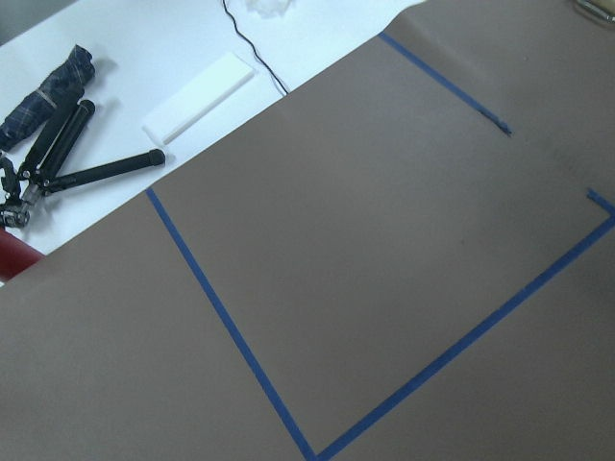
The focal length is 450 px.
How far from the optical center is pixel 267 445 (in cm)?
43.4

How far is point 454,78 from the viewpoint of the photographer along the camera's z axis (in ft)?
1.97

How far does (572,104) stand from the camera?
1.797 ft

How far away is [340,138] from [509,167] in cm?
20.9

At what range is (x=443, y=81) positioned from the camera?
600 mm

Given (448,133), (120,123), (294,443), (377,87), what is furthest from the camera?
(120,123)

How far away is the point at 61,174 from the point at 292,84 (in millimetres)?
438

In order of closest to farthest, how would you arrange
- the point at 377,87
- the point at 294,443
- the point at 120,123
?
the point at 294,443 < the point at 377,87 < the point at 120,123

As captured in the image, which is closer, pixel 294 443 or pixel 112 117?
pixel 294 443

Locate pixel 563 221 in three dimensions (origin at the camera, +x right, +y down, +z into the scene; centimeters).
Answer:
(27.6, -1.3, 48.2)

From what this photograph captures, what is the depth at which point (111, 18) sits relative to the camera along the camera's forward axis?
0.97 m

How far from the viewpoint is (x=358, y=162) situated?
0.56 meters

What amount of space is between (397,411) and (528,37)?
0.52 metres

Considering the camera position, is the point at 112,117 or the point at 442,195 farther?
the point at 112,117

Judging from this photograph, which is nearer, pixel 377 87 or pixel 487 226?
pixel 487 226

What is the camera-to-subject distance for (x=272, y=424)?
44.2 centimetres

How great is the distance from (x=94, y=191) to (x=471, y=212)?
1.996 feet

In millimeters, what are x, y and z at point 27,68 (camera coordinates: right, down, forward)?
(-600, -352, 951)

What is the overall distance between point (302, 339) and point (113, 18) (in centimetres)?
87.2

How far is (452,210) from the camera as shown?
0.51m

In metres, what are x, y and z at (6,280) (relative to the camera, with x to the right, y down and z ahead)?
(-0.397, 0.063, 0.586)

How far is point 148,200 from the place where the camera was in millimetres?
597

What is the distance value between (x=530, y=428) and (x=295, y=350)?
0.23 metres
